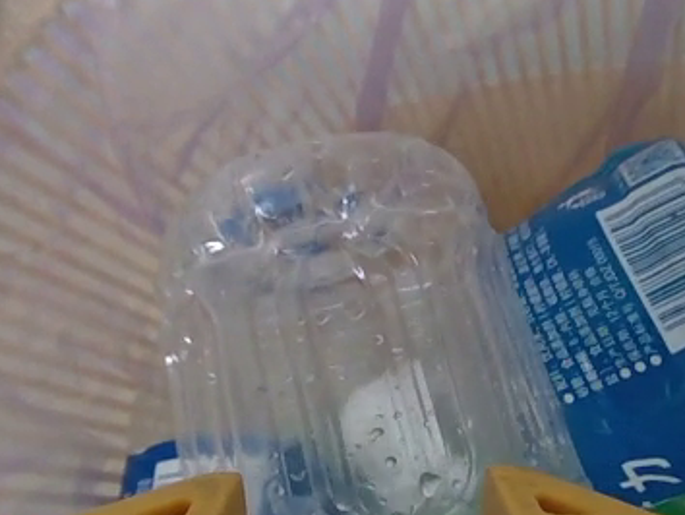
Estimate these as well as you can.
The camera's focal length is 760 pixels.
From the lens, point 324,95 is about 18.2cm away.
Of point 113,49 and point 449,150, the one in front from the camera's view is point 113,49.
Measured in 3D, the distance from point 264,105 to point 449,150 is 7.7cm.
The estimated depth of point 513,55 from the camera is 18.6cm.
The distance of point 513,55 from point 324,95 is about 4.8cm.
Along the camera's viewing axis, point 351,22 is 16.7cm out.
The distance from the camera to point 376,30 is 17.1cm.
